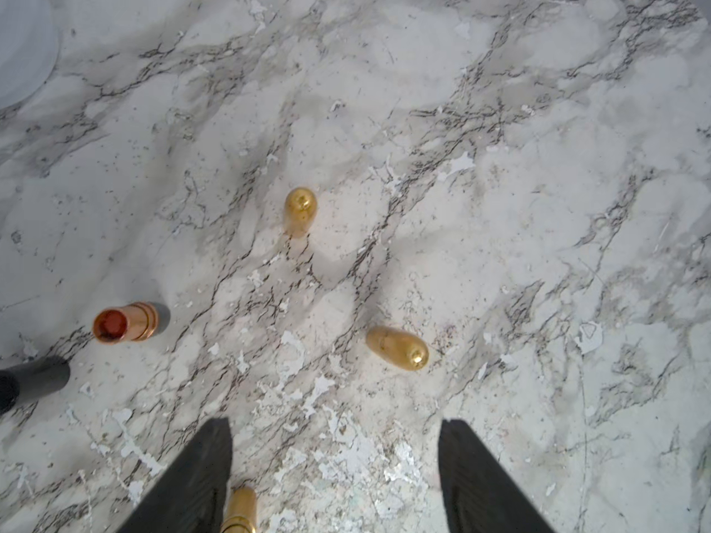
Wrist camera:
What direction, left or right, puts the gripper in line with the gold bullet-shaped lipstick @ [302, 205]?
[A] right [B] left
[B]
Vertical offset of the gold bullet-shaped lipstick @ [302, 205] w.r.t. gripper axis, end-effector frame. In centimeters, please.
up 0.9 centimetres
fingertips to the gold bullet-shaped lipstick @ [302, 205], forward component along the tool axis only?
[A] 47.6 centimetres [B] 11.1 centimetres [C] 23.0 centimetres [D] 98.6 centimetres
[B]
